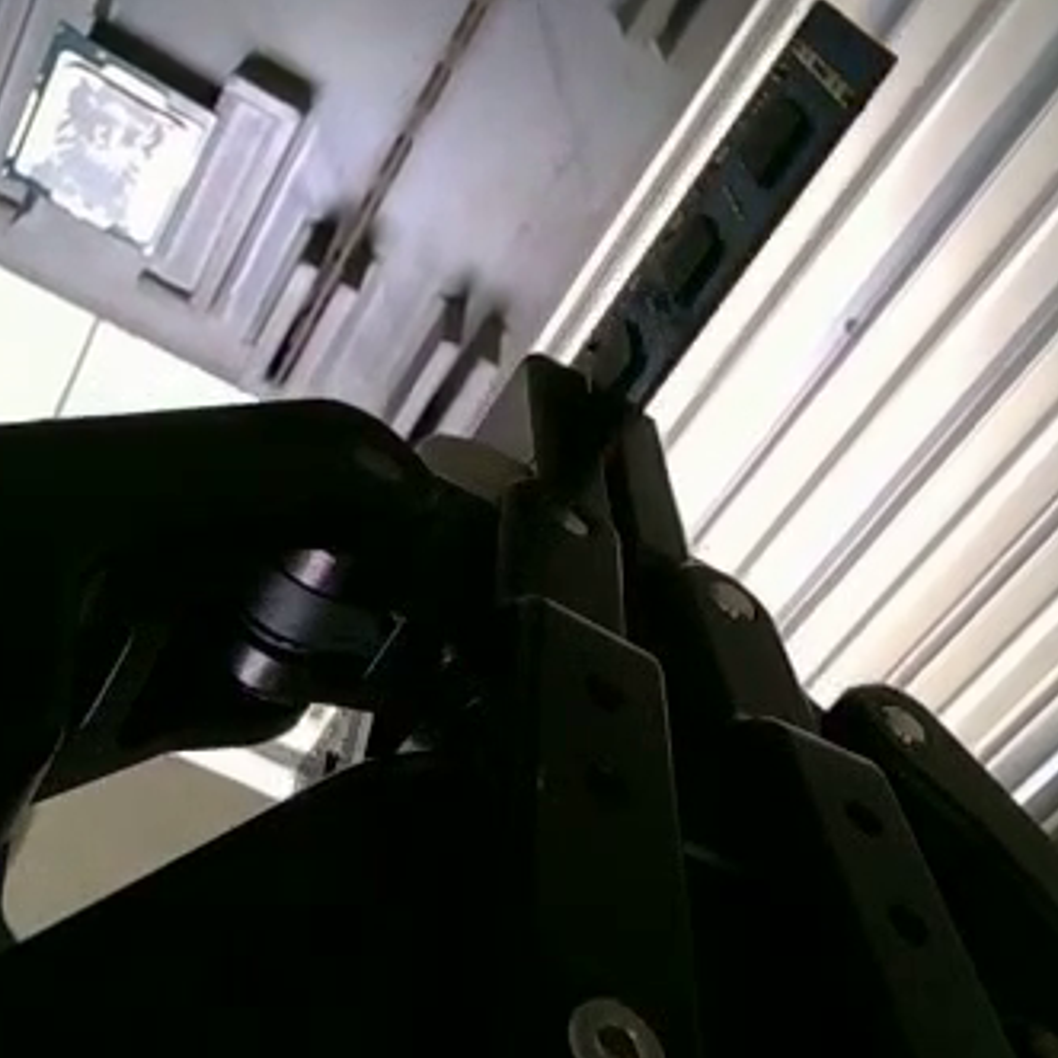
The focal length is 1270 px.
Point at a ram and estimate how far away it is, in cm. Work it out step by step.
Position in the image: (739, 209)
Edge pixels: (610, 389), (856, 30)
Apparent size = sqrt((856 - 610)^2 + (389 - 30)^2) = 435 px
Real size: about 4.8 cm
Distance = focal length * real size / apparent size = 1270 * 4.8 / 435 = 14.0 cm
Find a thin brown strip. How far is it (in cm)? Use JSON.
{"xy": [442, 75], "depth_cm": 27.7}
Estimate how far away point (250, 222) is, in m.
0.286
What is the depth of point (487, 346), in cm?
29.5
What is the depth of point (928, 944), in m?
0.080
